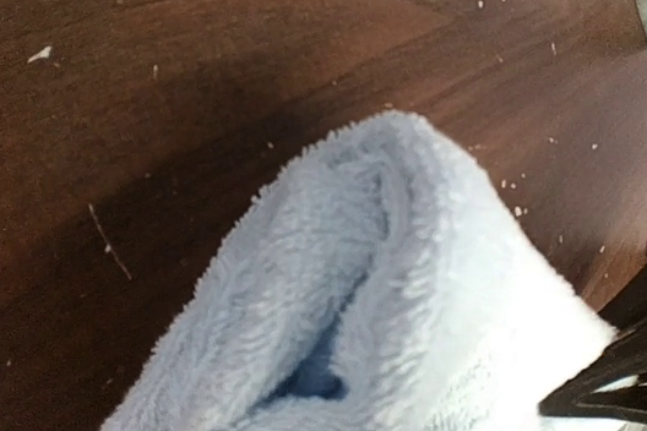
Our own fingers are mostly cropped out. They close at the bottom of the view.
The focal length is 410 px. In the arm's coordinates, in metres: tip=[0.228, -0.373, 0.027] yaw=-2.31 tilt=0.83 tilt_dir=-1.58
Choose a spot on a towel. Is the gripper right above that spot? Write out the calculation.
Towel: at (348, 260)
Where the gripper would land: (337, 399)
Gap right in the image ≈ -0.022 m (as if seen from straight overhead; perspective puts the point's pixel right of the landing spot)
Gap up in the image ≈ 0.042 m
Image right, in the arm's axes = (cos(yaw), sin(yaw)) = (cos(-2.31), sin(-2.31)) = (-0.674, -0.739)
Image up, in the arm's axes = (-sin(yaw), cos(yaw)) = (0.739, -0.674)
Move = gap right * image right + gap up * image up = -0.022 * (-0.674, -0.739) + 0.042 * (0.739, -0.674) = (0.046, -0.012) m
Goal = tip + move = (0.228, -0.373) + (0.046, -0.012) = (0.274, -0.385) m
Distance to move = sqrt(0.046^2 + (-0.012)^2) = 0.048 m
Lined up (within 0.02 m)? 0.048 >= 0.02, so no
